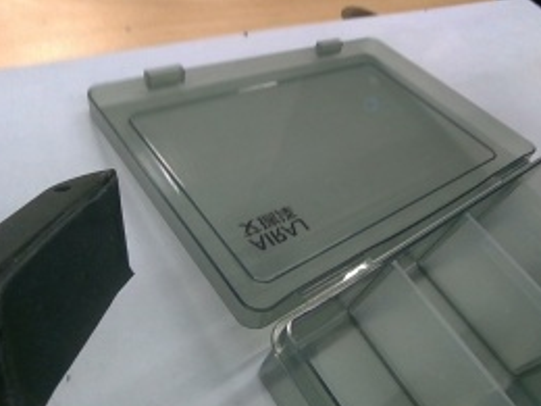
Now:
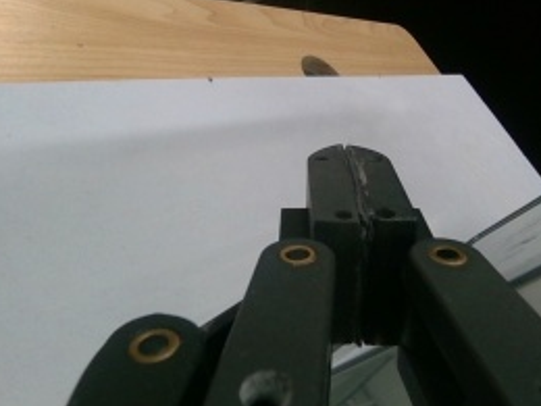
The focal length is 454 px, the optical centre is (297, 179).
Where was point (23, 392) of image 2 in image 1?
hidden
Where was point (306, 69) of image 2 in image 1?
[345, 15]
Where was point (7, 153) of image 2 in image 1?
[71, 110]
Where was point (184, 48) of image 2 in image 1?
[222, 19]
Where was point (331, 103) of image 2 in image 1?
[374, 39]
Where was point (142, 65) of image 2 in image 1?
[186, 38]
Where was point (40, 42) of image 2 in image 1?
[95, 33]
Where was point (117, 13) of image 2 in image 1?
[158, 0]
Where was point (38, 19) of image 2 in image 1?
[91, 15]
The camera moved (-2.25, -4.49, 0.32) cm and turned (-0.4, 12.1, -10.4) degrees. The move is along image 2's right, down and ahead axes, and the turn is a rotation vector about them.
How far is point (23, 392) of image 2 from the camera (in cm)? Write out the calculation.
Match in image 1: hidden, so can't triangulate
Estimated depth ≈ 14.0 cm
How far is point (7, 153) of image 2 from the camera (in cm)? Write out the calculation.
Match in image 1: (71, 110)
Lens distortion: small
Corrected for the turn = (71, 110) rotated by (0.4, -12.1, 10.4) degrees = (-45, 42)
Parallax in y = 42 − 153 = -111 px
Pixels from centre = 42 − 179 = -137 px
Depth = (focal length × move down − pixels from centre × move ahead) ÷ parallax = (454 × (-4.49) − (-137) × 0.32) ÷ (-111) = (-2038.46 − (-43.84)) ÷ (-111) = -1994.62 ÷ (-111) = 18.0 cm
